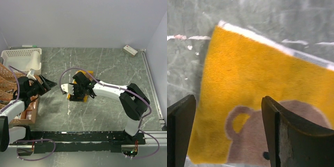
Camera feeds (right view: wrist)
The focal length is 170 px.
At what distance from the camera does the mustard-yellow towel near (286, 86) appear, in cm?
18.0 centimeters
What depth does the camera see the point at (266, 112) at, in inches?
5.2 inches
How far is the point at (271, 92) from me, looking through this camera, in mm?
175 millimeters
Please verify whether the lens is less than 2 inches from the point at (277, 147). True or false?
false
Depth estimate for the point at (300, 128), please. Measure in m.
0.078 meters
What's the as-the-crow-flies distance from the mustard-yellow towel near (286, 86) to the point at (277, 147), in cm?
9.0 centimeters
